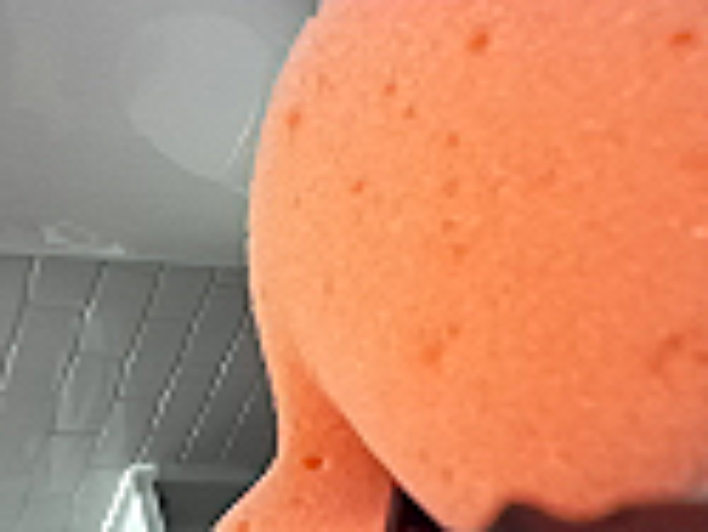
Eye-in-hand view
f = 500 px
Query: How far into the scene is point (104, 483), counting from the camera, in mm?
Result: Depth: 904 mm.
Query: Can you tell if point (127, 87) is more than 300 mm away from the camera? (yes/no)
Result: yes
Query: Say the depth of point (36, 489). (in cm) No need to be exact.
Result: 84 cm or so.
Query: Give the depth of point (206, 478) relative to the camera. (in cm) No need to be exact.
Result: Approximately 99 cm.
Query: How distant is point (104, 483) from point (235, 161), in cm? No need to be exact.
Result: ~72 cm
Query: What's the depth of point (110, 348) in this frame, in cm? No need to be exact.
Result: Its depth is about 78 cm.
